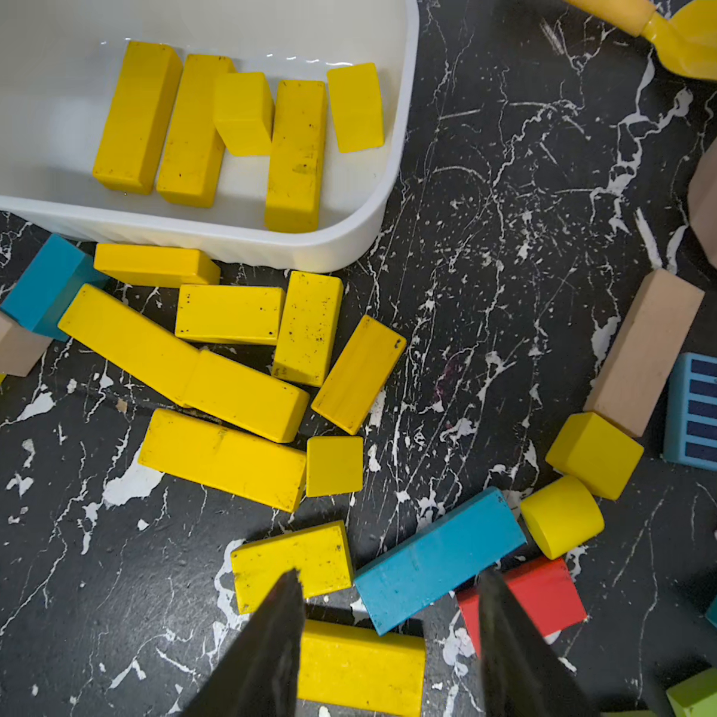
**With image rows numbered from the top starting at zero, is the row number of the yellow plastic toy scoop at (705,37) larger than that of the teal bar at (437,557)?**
No

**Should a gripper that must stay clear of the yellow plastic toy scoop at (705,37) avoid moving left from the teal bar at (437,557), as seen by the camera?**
No

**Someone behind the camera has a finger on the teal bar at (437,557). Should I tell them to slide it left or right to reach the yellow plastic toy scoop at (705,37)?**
Right

